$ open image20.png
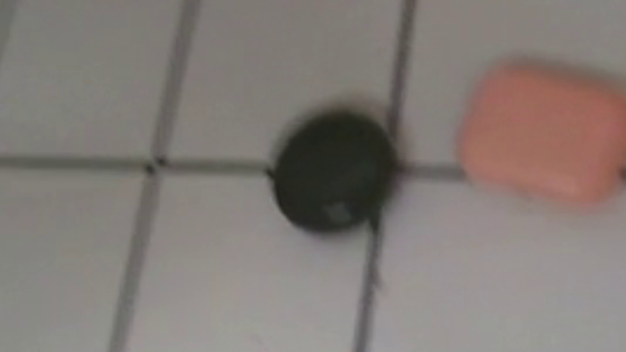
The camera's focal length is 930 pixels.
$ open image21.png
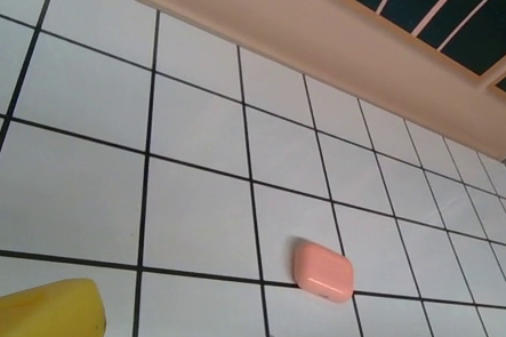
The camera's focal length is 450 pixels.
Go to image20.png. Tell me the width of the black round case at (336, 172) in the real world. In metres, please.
Looks like 0.047 metres.
